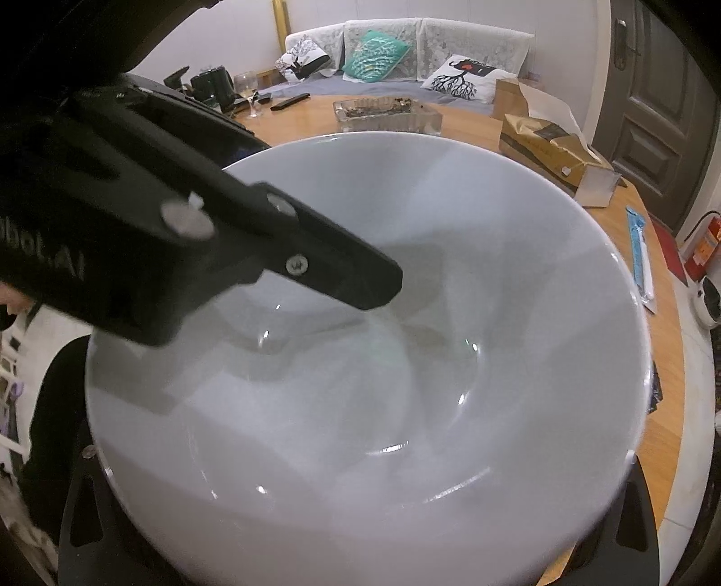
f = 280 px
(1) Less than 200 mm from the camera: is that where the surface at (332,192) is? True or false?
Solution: True.
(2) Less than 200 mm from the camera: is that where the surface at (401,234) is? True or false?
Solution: True.
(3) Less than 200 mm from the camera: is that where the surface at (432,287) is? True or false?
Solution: True.
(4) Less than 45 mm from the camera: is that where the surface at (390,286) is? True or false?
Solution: False.
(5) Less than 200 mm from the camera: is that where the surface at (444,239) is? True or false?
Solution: True.
